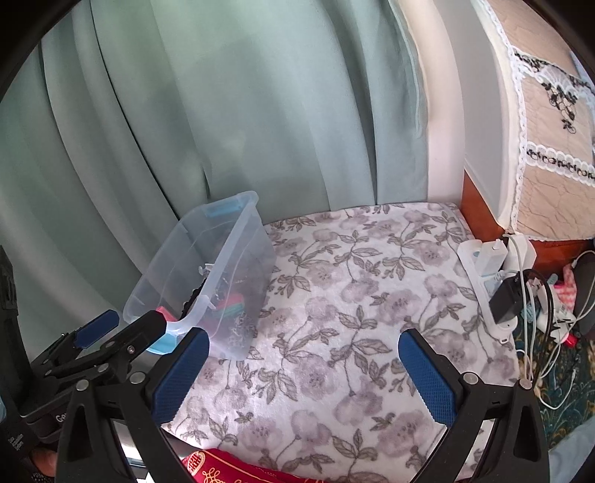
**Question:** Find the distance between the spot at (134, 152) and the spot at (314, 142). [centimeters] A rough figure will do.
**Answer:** My estimate is 39 cm.

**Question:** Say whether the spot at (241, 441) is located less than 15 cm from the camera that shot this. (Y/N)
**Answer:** N

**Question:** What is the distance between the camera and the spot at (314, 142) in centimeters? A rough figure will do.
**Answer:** Approximately 40 cm.

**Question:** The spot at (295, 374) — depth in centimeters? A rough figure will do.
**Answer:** The camera is 32 cm from the spot at (295, 374).

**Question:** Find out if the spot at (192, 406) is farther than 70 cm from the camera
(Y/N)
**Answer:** N

